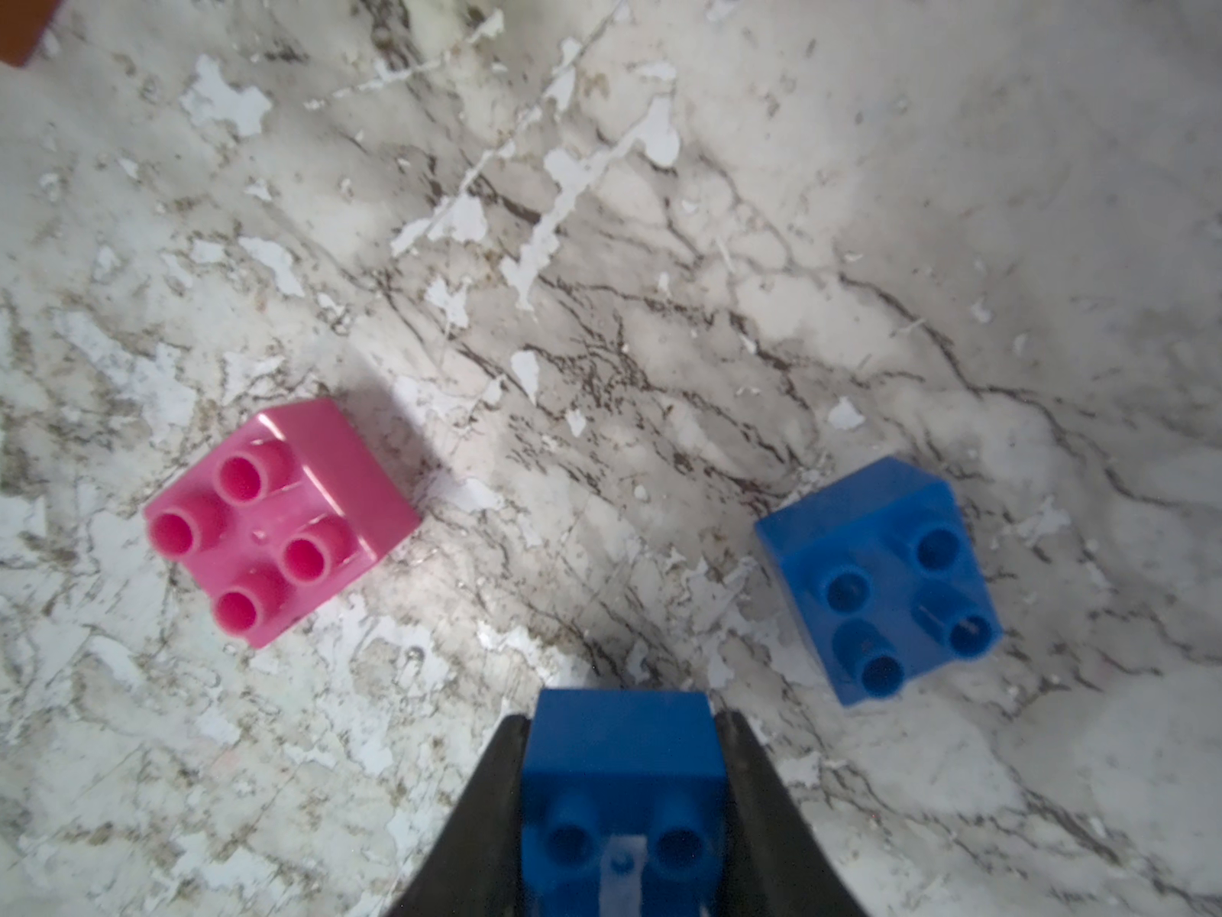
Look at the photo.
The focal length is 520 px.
From this vantage point, how far off is the small glossy blue brick located at [868, 549] (millimetres)? Format: JSON Answer: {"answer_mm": 92}
From this vantage point, how far off is the pink brick located at [287, 513] (millimetres)? Format: JSON Answer: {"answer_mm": 92}
Quick check: width of the small glossy blue brick located at [868, 549] (millimetres)? Format: JSON Answer: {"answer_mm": 31}
